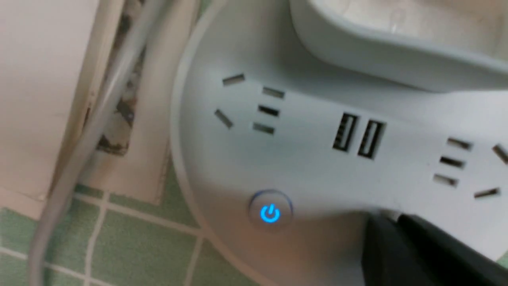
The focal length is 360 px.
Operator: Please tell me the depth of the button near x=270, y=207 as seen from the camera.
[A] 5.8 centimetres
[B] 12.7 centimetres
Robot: [B]
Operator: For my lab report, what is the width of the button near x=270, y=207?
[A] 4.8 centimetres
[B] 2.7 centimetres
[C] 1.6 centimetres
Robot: [C]
